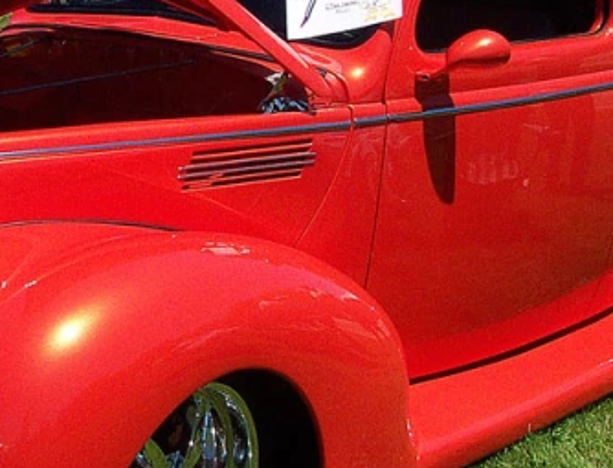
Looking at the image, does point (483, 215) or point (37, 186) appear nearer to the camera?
point (37, 186)

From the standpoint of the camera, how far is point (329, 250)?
368 cm

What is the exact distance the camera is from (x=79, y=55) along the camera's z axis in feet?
13.9

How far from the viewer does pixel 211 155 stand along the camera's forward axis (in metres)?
3.43

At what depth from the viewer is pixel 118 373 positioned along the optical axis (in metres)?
2.75

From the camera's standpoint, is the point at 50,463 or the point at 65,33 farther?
the point at 65,33

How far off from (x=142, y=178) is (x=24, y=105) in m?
1.03

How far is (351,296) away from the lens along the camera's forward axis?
11.1ft

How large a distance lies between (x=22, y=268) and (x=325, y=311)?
76 cm

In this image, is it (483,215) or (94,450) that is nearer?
(94,450)

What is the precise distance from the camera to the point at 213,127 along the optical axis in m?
3.43

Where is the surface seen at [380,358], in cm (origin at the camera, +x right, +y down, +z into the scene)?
(18, 31, 339)

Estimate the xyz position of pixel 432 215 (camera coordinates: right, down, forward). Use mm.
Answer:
(364, -55, 3932)

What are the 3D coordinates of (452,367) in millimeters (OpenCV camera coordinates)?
(452, 417, 4235)

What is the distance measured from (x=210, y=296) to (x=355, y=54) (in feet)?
3.50

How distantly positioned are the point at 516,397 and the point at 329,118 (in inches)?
43.3

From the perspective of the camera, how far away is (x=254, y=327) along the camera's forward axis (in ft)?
9.97

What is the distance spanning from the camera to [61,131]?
10.5 ft

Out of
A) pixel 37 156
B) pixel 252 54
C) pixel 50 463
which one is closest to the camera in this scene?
pixel 50 463

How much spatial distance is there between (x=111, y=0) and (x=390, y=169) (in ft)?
3.93

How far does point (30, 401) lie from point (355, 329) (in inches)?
38.0

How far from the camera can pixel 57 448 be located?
2652 millimetres

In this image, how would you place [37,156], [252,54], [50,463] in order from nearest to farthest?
[50,463] → [37,156] → [252,54]
